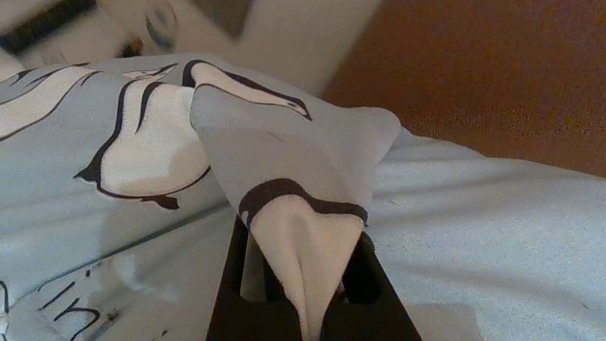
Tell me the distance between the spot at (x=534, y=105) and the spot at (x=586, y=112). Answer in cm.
roughly 3.5 cm
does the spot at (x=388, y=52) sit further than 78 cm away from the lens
nope
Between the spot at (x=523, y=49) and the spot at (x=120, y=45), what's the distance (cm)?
roughly 57.5 cm
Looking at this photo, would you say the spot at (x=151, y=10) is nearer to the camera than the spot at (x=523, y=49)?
nope
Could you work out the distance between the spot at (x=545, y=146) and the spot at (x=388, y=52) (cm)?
roughly 16.1 cm
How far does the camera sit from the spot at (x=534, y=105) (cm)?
roughly 36.3 cm
